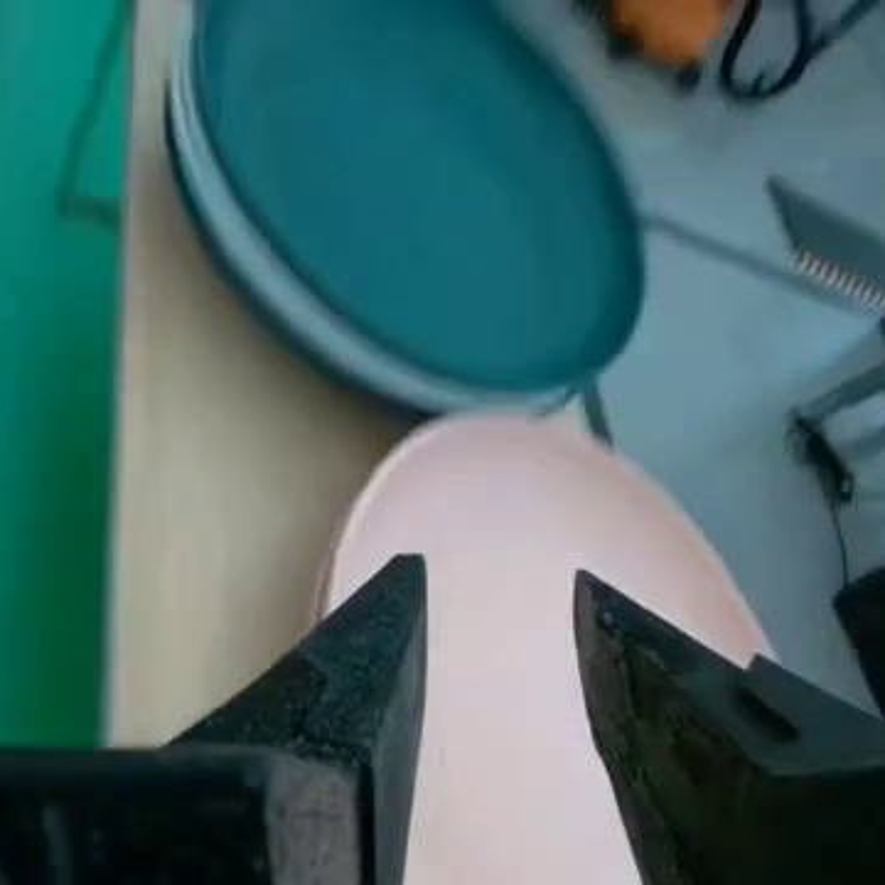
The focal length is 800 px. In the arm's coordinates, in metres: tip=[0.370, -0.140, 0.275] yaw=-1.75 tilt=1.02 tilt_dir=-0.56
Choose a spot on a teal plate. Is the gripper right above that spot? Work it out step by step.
Teal plate: pixel (416, 161)
Where the gripper would land: (72, 808)
Offset right in the image ≈ 0.038 m
Offset up in the image ≈ 0.197 m
Image right, in the arm's axes = (cos(yaw), sin(yaw)) = (cos(-1.75), sin(-1.75)) = (-0.178, -0.984)
Image up, in the arm's axes = (-sin(yaw), cos(yaw)) = (0.984, -0.178)
Move = offset right × image right + offset up × image up = 0.038 × (-0.178, -0.984) + 0.197 × (0.984, -0.178) = (0.187, -0.072) m
Goal = tip + move = (0.370, -0.140) + (0.187, -0.072) = (0.557, -0.212) m
Length of the move = √(0.187² + (-0.072)²) = 0.200 m
Lined up (within 0.02 m)? 0.200 ≥ 0.02, so no
